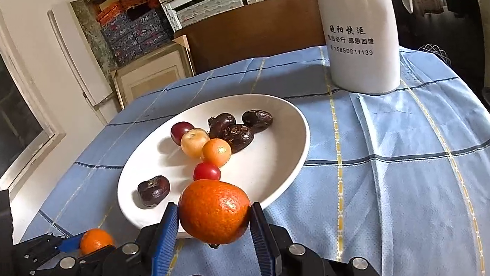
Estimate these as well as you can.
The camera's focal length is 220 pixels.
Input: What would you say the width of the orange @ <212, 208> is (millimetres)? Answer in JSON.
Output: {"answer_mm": 38}
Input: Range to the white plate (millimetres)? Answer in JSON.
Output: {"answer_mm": 244}
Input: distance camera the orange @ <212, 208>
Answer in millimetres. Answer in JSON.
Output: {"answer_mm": 110}
